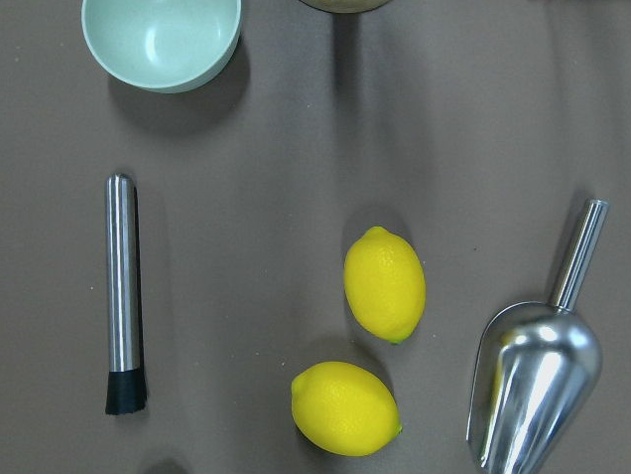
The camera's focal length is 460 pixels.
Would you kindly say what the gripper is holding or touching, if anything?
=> No gripper can be seen in the photo, and nothing appears to be held.
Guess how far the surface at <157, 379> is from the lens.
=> 40.9 cm
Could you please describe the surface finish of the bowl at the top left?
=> The bowl has a smooth, plain surface with a soft highlight inside.
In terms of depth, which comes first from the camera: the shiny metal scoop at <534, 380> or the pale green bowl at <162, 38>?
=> the shiny metal scoop
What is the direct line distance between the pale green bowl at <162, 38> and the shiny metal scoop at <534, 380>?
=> 44.1 cm
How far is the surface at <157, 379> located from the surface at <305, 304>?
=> 14.7 cm
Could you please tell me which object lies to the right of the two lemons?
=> A metal scoop lies to the right of the two lemons.
